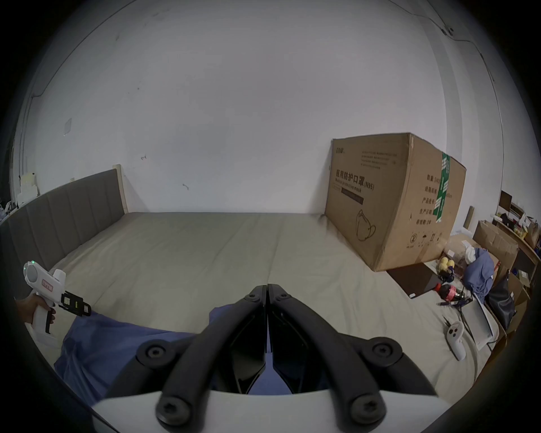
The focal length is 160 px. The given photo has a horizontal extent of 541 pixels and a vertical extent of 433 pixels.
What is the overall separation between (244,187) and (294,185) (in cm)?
31.5

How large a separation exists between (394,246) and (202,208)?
106.8 centimetres

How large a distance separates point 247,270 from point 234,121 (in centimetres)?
81.3

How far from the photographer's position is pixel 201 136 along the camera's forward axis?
83.6cm

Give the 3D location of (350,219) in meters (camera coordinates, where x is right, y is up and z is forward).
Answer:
(0.387, -0.013, 0.713)

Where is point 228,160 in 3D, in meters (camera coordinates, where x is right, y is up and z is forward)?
(-0.254, 0.339, 0.909)

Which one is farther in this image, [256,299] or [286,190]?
[286,190]

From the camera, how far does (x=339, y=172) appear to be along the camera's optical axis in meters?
0.834

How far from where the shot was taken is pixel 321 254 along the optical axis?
605mm

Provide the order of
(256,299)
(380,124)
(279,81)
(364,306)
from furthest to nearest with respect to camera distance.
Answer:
(380,124)
(279,81)
(364,306)
(256,299)

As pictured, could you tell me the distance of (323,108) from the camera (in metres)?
0.809

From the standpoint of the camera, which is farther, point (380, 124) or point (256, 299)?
point (380, 124)

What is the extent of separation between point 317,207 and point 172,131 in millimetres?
1090

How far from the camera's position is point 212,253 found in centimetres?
57.9

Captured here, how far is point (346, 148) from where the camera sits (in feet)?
2.424

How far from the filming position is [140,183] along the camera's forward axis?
0.900 m

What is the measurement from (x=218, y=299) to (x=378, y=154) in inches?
28.49

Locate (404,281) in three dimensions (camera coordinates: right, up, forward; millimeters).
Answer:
(500, -240, 430)

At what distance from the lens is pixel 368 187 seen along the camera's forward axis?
0.574m

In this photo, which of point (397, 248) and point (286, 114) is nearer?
point (397, 248)

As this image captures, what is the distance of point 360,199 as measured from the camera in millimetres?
633

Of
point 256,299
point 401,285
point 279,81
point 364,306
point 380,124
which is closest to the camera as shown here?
point 256,299

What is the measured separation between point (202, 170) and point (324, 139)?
2.572 ft
